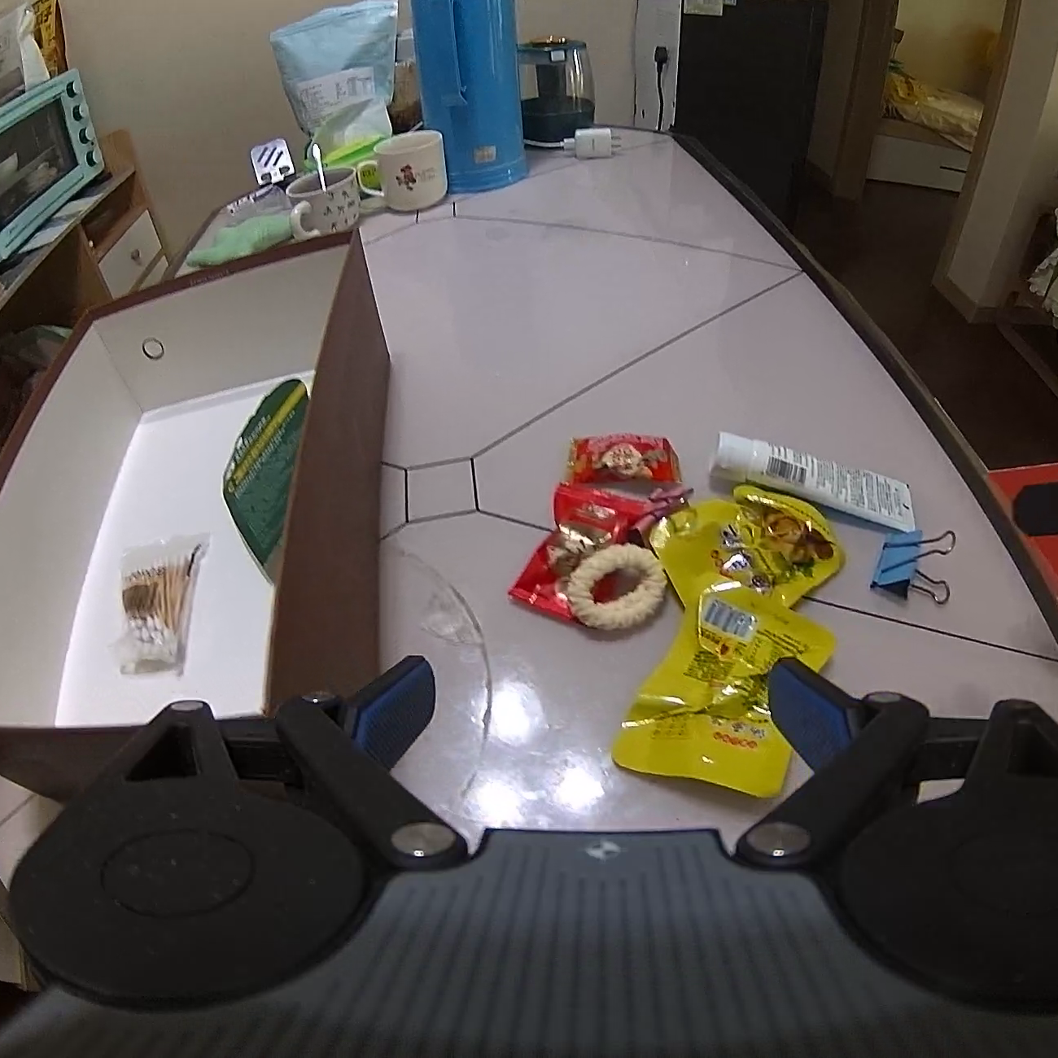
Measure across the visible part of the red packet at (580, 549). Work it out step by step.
Actual size ~ 7.6 cm
Endpoints: (551, 613), (607, 491)
Apparent size = sqrt((607 - 551)**2 + (613 - 491)**2) = 134 px
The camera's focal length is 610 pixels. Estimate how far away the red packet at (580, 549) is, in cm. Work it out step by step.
Depth = focal length * actual size / apparent size = 610 * 7.6 / 134 = 34.6 cm
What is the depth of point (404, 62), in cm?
63.7
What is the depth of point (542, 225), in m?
0.60
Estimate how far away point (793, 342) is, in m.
0.48
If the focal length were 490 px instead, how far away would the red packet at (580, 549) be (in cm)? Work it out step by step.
Depth = focal length * actual size / apparent size = 490 * 7.6 / 134 = 27.8 cm
